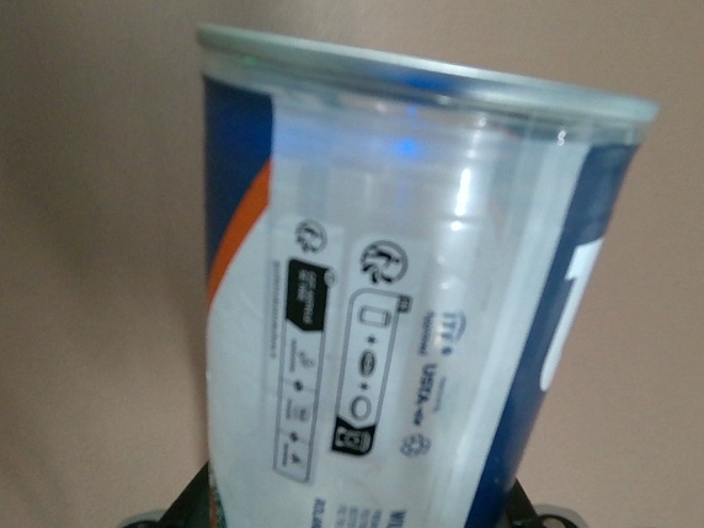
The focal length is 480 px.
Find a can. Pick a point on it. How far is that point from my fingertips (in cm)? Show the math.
Where the fingertips would meet: pixel (358, 468), depth ≈ 16.4 cm
Can: pixel (399, 331), depth ≈ 8.6 cm
Ahead = object depth − fingertip depth = 8.6 − 16.4 = -7.8 cm
Right of the fingertips ≈ 1.3 cm
Down from the fingertips ≈ -5.3 cm
Distance = √(ahead² + right² + down²) = √((-7.8)² + 1.3² + (-5.3)²) = 9.5 cm
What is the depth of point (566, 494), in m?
0.262
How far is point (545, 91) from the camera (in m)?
0.085
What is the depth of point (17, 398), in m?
0.204
